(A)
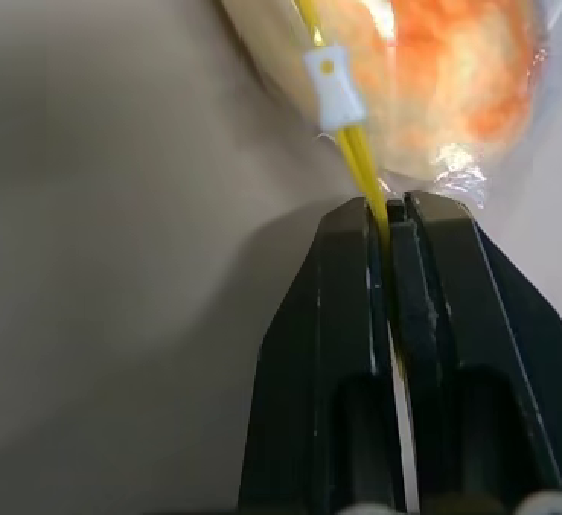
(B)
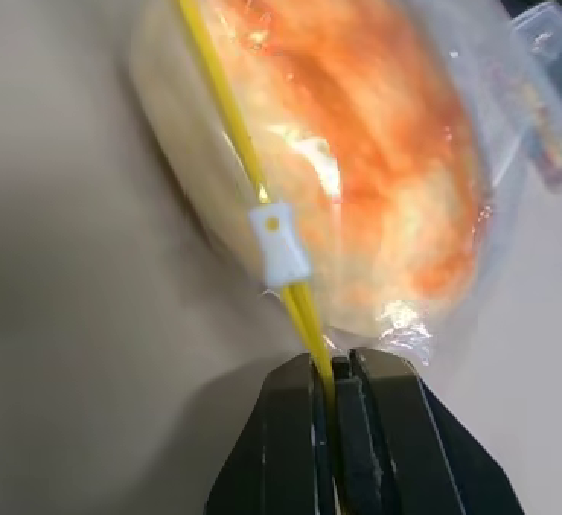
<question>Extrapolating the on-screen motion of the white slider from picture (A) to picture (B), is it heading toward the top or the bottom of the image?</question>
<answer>the bottom</answer>
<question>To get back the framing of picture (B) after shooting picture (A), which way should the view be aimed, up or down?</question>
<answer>up</answer>
